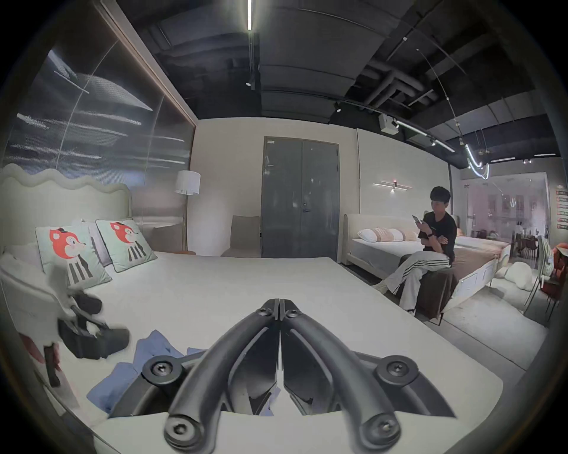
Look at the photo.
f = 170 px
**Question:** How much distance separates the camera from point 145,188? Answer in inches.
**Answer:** 61.9 inches

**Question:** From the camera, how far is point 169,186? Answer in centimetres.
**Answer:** 212.9 centimetres

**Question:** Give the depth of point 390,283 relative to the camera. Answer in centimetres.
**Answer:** 122.1 centimetres

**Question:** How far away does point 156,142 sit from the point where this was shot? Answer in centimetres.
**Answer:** 161.0 centimetres

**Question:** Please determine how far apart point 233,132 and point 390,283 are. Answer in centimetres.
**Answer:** 330.6 centimetres

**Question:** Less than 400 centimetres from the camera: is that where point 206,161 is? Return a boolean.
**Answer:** True

